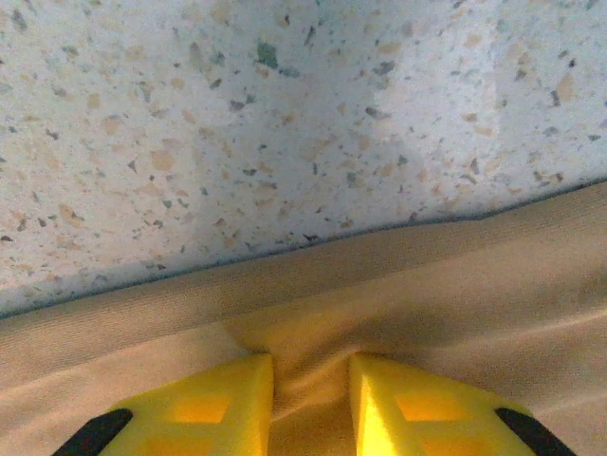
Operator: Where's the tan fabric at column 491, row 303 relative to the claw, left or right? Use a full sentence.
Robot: To line up with the tan fabric at column 491, row 303, the gripper must shift right.
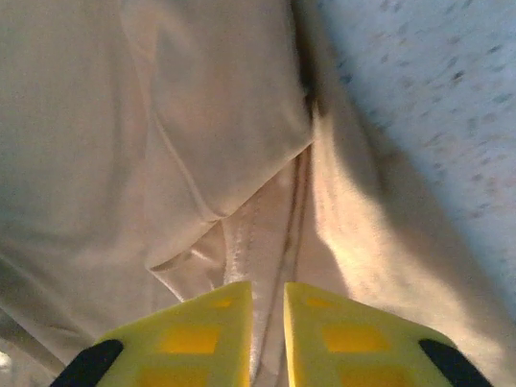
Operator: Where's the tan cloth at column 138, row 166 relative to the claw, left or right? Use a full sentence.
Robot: To line up with the tan cloth at column 138, row 166, the gripper must shift left.
